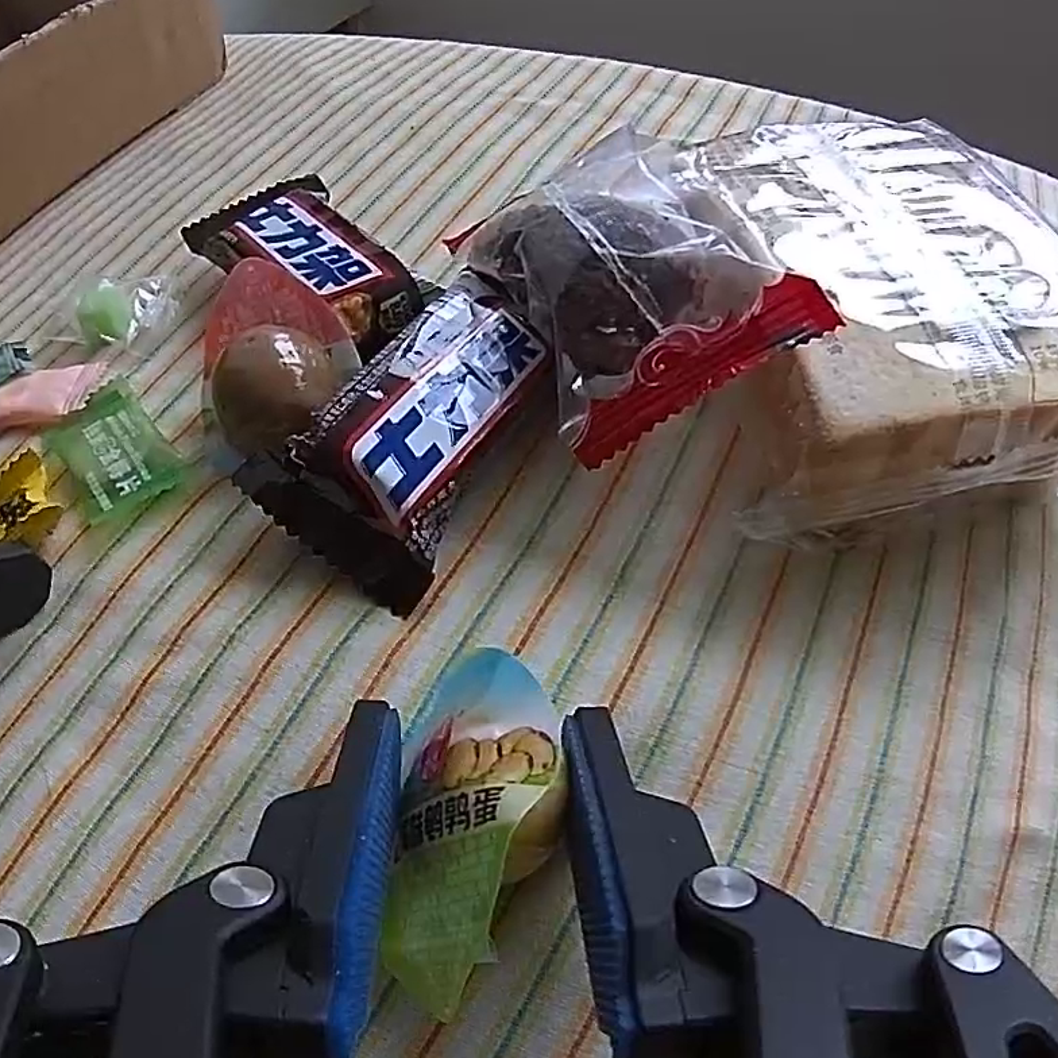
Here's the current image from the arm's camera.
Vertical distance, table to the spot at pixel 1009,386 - 0.035 m
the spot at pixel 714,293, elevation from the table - 0.035 m
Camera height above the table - 0.125 m
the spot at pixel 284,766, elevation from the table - 0.000 m
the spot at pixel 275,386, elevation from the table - 0.016 m
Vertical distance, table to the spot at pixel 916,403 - 0.030 m
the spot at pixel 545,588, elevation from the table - 0.000 m
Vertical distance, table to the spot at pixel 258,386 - 0.016 m
